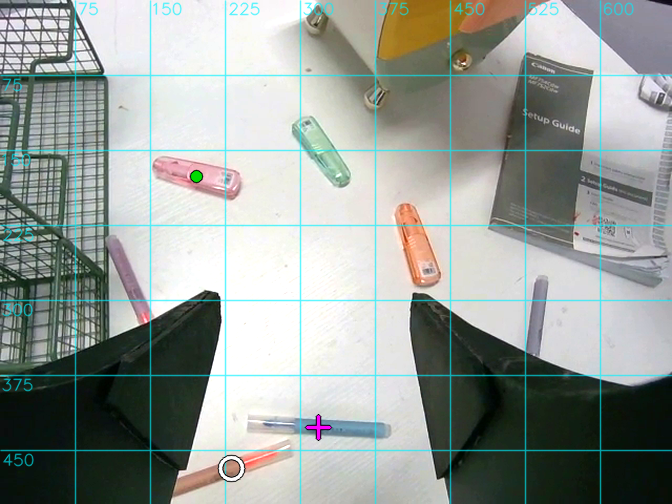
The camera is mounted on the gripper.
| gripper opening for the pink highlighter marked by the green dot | 3 centimetres |
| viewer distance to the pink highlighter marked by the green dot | 40 centimetres |
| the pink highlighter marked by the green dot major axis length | 9 centimetres |
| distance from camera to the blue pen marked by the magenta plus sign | 34 centimetres |
